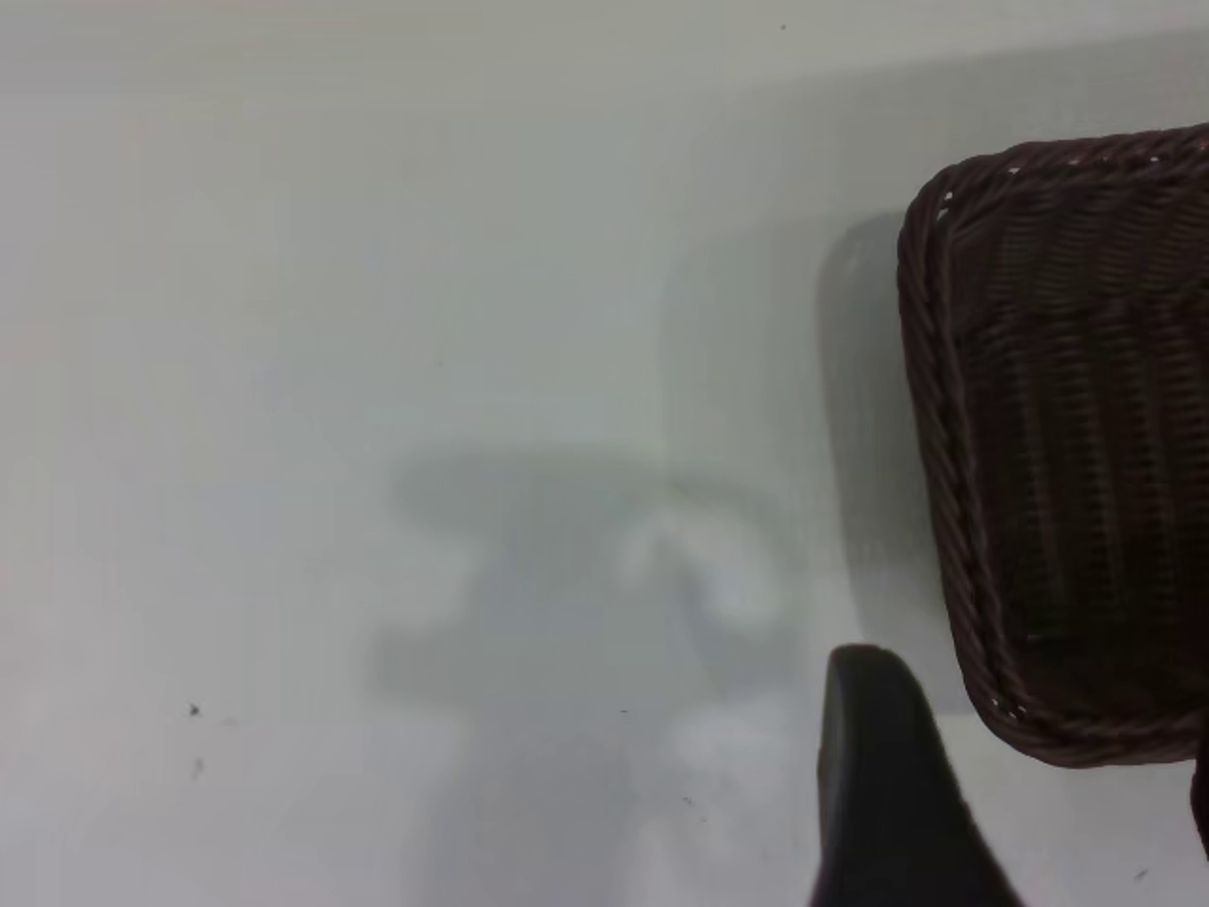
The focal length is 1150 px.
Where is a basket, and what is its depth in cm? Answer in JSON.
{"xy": [1055, 256], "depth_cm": 43.1}
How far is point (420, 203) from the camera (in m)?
0.475
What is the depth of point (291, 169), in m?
0.476
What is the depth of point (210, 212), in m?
0.473
